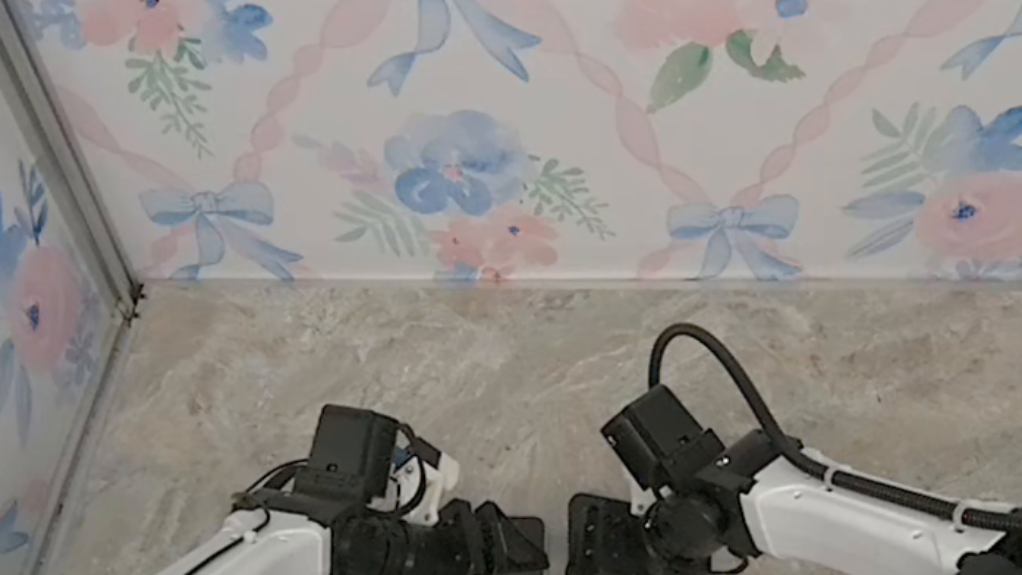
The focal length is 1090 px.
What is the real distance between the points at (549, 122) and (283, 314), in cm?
36.5
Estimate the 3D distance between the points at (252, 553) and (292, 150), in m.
0.63
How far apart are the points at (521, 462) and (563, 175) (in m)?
0.31
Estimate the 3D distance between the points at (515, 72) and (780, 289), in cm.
39.4
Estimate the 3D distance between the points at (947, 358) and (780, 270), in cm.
21.2
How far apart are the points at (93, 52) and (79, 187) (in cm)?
15.7
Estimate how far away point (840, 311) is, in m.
1.22
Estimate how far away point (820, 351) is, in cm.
118.0
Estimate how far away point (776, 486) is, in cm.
70.3
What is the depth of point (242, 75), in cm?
106.1
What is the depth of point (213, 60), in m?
1.05
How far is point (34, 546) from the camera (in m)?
1.08
